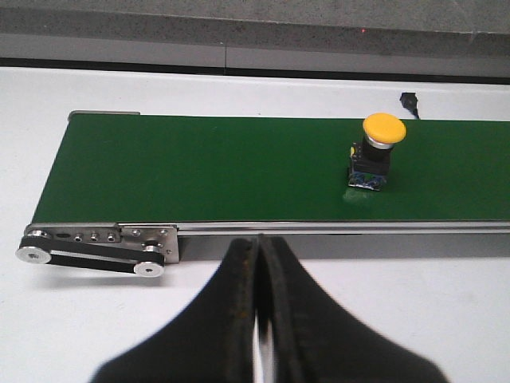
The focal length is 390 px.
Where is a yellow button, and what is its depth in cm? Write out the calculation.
Position in the image: (383, 128)
Endpoints: (363, 121), (405, 135)
Apparent size = sqrt((405 - 363)^2 + (135 - 121)^2) = 44 px
Real size: about 3.9 cm
Depth = focal length * real size / apparent size = 390 * 3.9 / 44 = 34.6 cm
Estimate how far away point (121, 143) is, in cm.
41.7
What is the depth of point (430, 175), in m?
0.416
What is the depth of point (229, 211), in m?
0.367
